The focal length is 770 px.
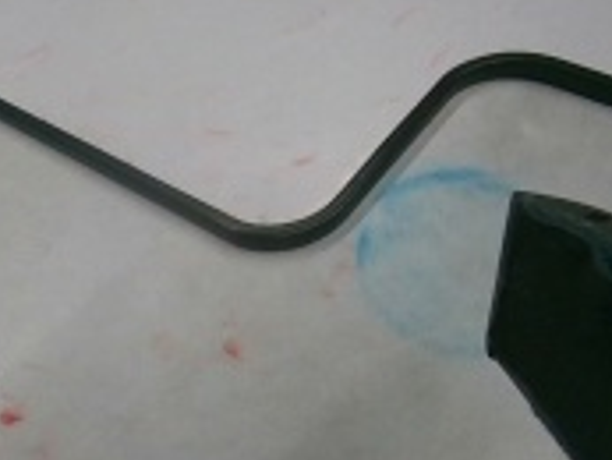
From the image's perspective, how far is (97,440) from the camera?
138mm

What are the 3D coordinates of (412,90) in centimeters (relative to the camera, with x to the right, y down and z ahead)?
(2.4, -3.3, 19.2)

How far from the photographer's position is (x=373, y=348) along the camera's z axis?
0.151m

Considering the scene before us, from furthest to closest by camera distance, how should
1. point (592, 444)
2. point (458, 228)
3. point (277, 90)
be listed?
point (277, 90) → point (458, 228) → point (592, 444)

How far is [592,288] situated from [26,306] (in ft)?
0.370

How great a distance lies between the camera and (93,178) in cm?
18.1

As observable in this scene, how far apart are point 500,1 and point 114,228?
0.118 meters

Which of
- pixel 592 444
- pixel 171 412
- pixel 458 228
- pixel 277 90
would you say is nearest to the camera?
pixel 592 444

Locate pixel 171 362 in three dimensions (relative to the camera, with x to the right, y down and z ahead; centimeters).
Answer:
(-2.7, 2.6, 14.9)

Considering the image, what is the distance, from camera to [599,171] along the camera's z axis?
179 millimetres

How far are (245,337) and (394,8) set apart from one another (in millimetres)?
107

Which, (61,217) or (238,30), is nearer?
(61,217)

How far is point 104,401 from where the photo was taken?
143 mm

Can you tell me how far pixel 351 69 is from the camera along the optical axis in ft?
0.651

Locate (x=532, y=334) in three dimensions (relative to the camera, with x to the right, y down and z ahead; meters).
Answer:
(0.029, 0.014, 0.105)

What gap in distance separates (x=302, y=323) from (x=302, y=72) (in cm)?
7.3

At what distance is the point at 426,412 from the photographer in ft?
0.465

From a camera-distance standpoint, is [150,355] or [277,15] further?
[277,15]

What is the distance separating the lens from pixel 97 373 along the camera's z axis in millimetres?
147

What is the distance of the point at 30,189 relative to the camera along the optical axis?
18.0 centimetres

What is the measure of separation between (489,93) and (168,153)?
79 mm

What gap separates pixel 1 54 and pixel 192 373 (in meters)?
0.118

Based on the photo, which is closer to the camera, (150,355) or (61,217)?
(150,355)
